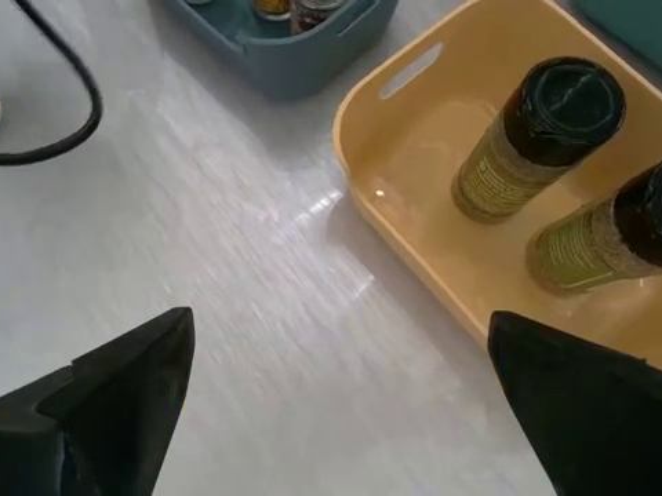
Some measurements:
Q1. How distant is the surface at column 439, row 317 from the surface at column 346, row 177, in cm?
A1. 11.0 cm

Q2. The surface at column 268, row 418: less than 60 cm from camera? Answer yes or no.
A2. yes

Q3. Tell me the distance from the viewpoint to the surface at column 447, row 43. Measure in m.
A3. 0.252 m

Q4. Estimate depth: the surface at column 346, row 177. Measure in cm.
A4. 22.3 cm

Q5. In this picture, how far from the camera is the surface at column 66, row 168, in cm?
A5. 29.1 cm

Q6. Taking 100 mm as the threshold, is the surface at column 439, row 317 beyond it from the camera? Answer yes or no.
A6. yes

